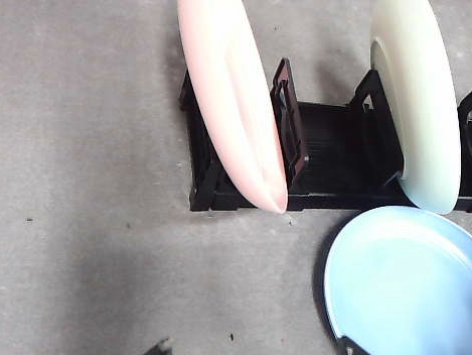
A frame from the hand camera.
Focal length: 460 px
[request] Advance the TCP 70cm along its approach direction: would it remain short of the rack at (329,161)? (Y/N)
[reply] N.
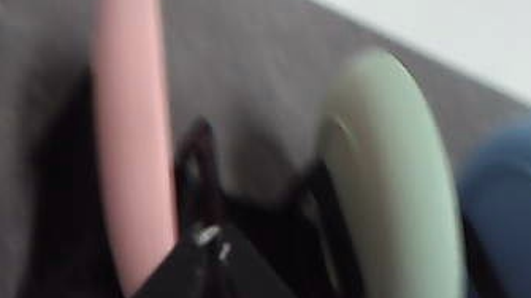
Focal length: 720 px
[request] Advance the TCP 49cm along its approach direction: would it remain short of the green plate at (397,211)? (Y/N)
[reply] N.
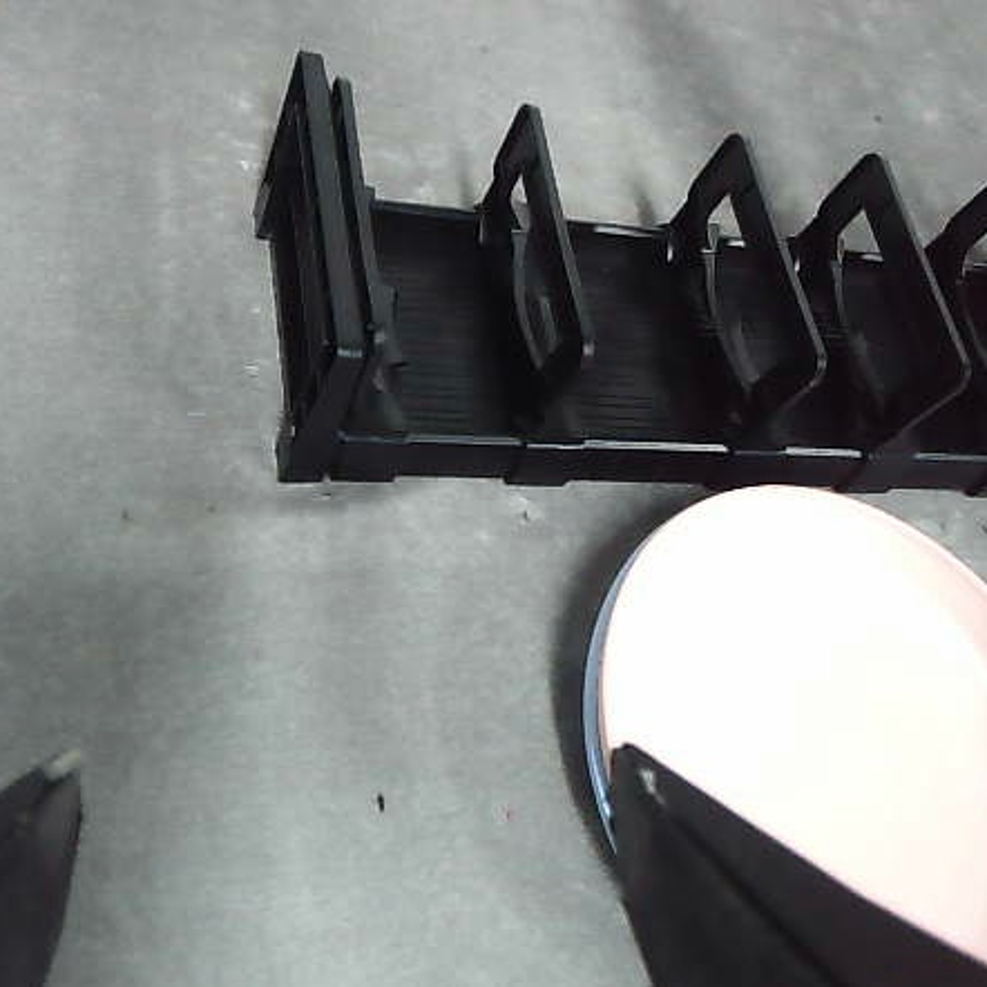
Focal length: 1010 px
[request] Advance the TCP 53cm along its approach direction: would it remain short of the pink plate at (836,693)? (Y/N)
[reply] N.
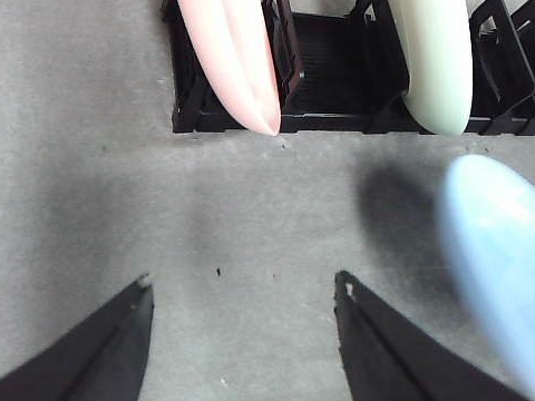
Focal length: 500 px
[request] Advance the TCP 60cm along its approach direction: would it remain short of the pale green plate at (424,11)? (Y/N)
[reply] N.
